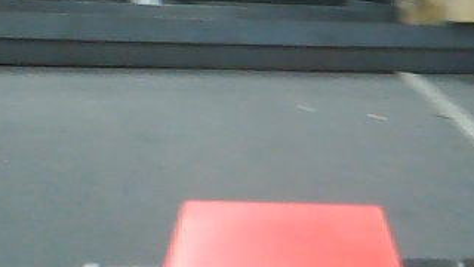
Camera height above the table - 31.6 centimeters
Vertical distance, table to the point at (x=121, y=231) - 0.0 centimeters
